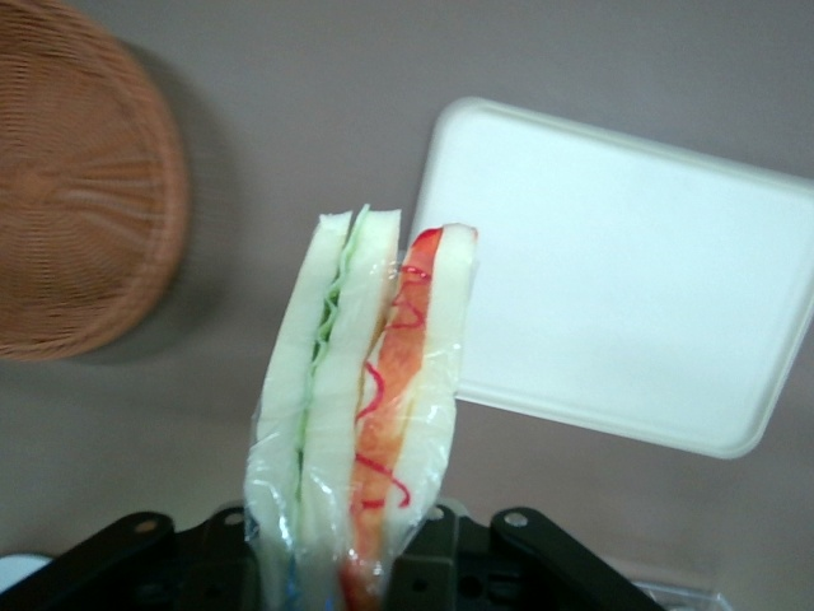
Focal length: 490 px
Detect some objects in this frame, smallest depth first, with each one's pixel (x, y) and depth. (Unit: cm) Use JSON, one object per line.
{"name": "brown wicker basket", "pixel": [94, 213], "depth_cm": 44.0}
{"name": "white rectangular tray", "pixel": [625, 285], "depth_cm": 46.4}

